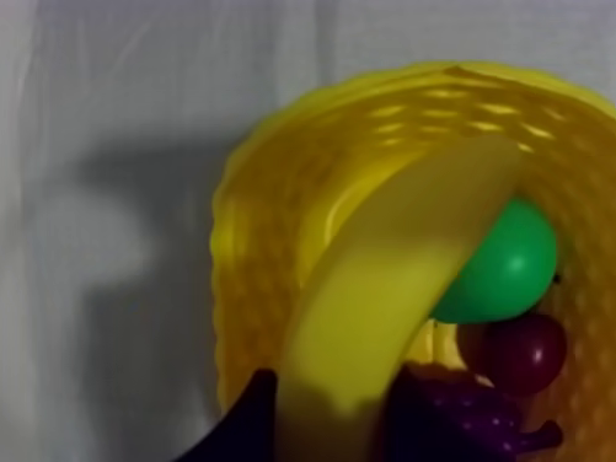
Which is nearest the camera out of the surface at (322, 159) and the surface at (38, 441)? Answer in a sentence. The surface at (322, 159) is closest.
Which is nearest the camera out of the surface at (508, 369) and the surface at (121, 154)? Answer in a sentence. The surface at (508, 369) is closest.
Which is nearest the camera out of the surface at (274, 320) and the surface at (169, 240)? Answer in a sentence. The surface at (274, 320) is closest.
Is the surface at (192, 347) nearer than 200 mm to the camera or not? no
what's the real distance the surface at (508, 369) to the surface at (322, 159)
Answer in a sentence. I'd say 140 mm.
In three-dimensional space, how far apart are the surface at (169, 240) and the surface at (121, 154)? Answer in a sentence. That's roughly 71 mm.
